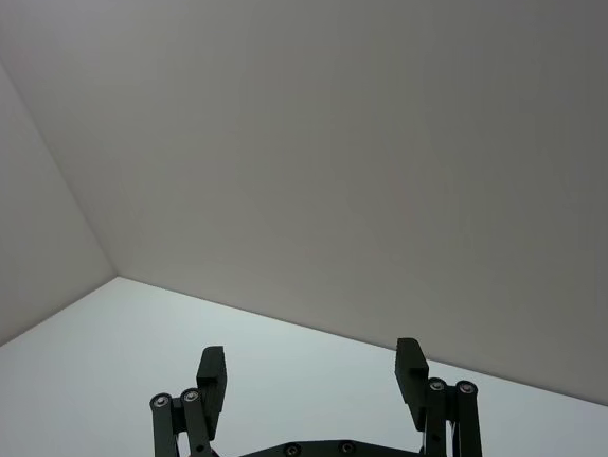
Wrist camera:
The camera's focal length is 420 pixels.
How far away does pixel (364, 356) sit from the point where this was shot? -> around 18.5 in
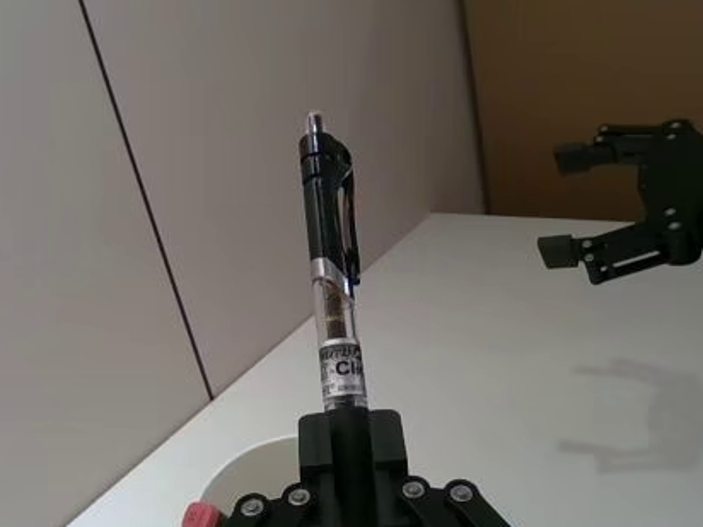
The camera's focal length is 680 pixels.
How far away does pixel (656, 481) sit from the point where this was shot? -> around 17.6 in
